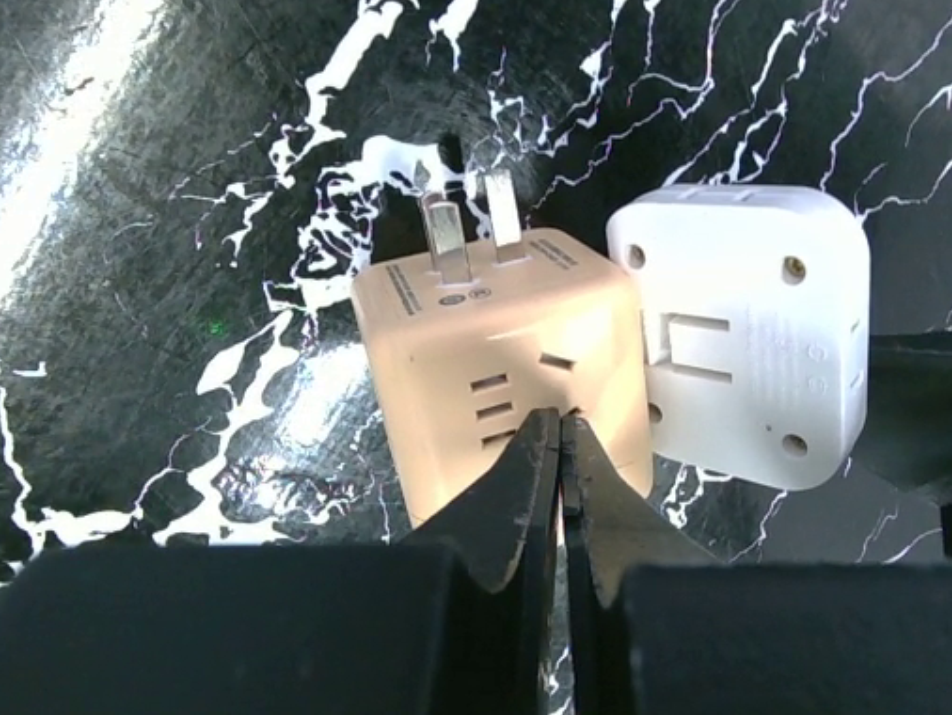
(1) If the beige cube adapter at 501,382 and the white adapter at 745,335 were packed in a box in reverse order from how the photo shows them, which side would the white adapter at 745,335 be on, right or left?
Solution: left
(2) Would the white adapter at 745,335 have to shift right in the image to move horizontally toward the beige cube adapter at 501,382?
Solution: no
